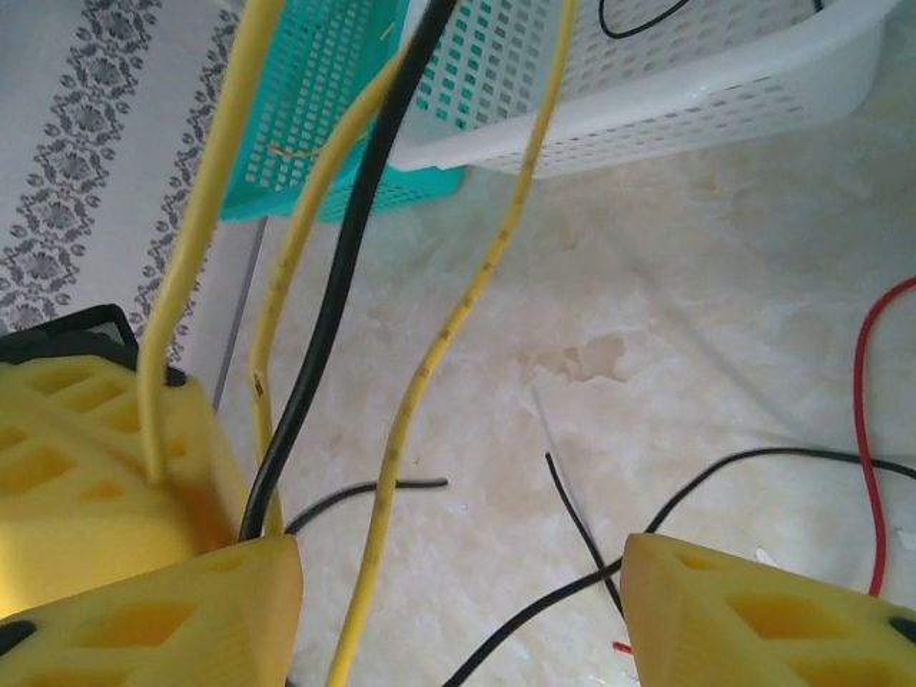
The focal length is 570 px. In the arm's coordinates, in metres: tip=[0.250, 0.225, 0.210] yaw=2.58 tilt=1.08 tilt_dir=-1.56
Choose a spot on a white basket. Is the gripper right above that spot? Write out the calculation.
White basket: at (730, 70)
Where the gripper would land: (815, 565)
Error right in the image ≈ 0.036 m, after correcting for the viewing angle (in raw pixels, the point is left of the landing spot)
Error up in the image ≈ 0.153 m
Image right, in the arm's axes = (cos(yaw), sin(yaw)) = (cos(2.58), sin(2.58)) = (-0.846, 0.533)
Image up, in the arm's axes = (-sin(yaw), cos(yaw)) = (-0.533, -0.846)
Move = error right × image right + error up × image up = 0.036 × (-0.846, 0.533) + 0.153 × (-0.533, -0.846) = (-0.112, -0.110) m
Goal = tip + move = (0.250, 0.225) + (-0.112, -0.110) = (0.138, 0.115) m
Distance to move = √((-0.112)² + (-0.110)²) = 0.157 m
Lined up (within 0.02 m)? 0.157 ≥ 0.02, so no
